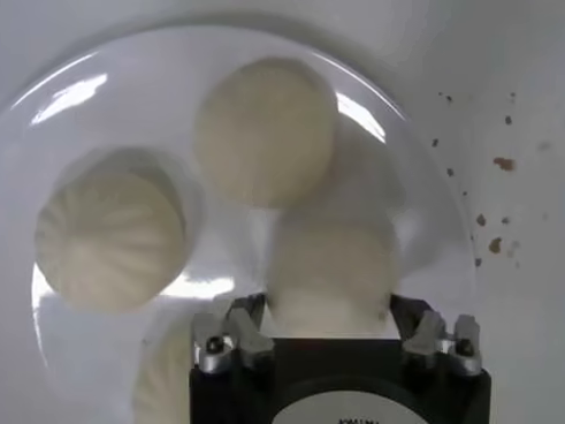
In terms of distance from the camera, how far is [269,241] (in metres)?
0.242

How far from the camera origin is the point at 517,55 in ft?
0.801

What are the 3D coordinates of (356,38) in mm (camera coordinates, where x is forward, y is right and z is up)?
(243, 48, 113)

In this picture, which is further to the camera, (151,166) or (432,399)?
(151,166)

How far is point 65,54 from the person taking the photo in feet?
0.798

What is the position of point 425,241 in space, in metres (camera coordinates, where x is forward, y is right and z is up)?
(0.232, 0.090, -0.019)

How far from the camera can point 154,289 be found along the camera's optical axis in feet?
0.685

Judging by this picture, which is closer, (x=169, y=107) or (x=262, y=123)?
(x=262, y=123)

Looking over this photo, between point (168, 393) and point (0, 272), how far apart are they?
0.119 metres

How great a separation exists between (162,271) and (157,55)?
0.397 feet

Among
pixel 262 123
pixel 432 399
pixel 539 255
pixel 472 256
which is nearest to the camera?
pixel 432 399

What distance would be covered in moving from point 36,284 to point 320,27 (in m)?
0.237

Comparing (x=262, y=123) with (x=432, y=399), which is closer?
(x=432, y=399)

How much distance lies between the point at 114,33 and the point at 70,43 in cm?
2.7

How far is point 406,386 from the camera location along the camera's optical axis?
0.430ft

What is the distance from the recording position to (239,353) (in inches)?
5.83

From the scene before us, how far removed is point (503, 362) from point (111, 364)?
26.2cm

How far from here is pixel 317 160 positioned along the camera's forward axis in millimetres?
212

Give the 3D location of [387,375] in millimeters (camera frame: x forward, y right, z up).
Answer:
(137, 39, -60)

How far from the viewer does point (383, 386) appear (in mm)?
129

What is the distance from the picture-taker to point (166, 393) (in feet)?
0.753

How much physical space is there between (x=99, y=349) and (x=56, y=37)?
19.6 cm

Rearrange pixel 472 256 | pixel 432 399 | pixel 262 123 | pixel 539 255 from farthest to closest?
pixel 539 255, pixel 472 256, pixel 262 123, pixel 432 399
